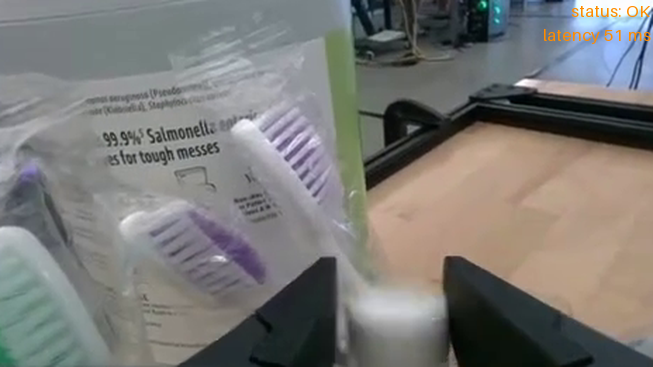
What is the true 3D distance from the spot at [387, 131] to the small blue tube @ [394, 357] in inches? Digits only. 17.7
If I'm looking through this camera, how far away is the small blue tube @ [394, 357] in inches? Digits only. 3.6
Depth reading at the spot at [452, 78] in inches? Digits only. 129.8
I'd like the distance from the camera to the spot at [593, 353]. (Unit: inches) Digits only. 2.3
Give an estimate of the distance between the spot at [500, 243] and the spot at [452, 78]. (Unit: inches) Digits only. 125.3
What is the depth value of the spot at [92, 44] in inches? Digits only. 3.9
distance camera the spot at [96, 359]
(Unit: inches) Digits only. 3.5
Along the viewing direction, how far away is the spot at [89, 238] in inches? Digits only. 4.7
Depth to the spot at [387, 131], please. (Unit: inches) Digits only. 20.8
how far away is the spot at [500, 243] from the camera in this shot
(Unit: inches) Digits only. 12.7
